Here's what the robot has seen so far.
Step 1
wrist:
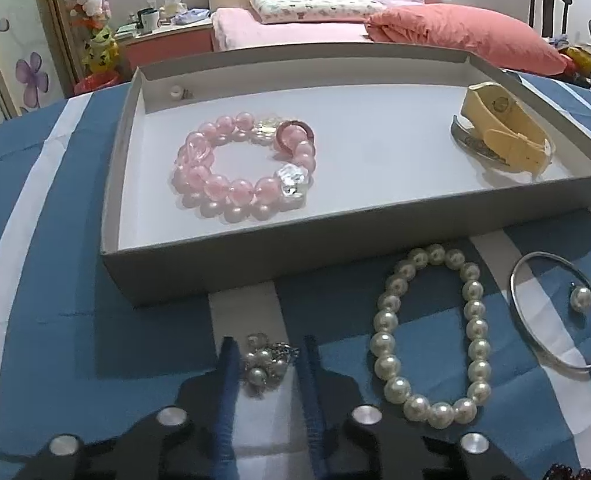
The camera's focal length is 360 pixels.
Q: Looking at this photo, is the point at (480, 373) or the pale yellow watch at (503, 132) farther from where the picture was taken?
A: pale yellow watch at (503, 132)
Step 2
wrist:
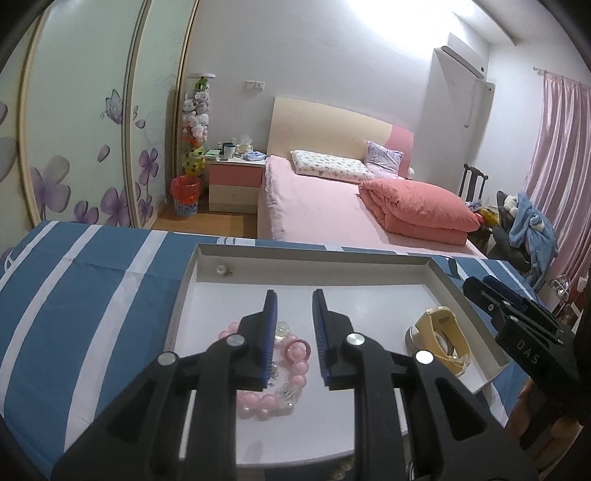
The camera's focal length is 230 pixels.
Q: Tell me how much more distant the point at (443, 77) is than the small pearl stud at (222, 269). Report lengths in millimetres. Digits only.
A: 1439
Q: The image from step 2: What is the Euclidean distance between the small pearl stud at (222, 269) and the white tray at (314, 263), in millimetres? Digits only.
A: 107
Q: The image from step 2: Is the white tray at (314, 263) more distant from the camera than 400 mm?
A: no
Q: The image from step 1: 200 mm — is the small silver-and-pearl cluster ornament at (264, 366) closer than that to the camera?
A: yes
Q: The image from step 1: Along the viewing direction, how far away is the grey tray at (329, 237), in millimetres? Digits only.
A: 137
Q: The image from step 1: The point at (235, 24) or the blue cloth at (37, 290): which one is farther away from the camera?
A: point at (235, 24)
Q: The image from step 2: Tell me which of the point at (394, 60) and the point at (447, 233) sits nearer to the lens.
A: point at (447, 233)
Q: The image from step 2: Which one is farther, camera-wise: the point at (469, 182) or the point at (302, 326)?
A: point at (469, 182)
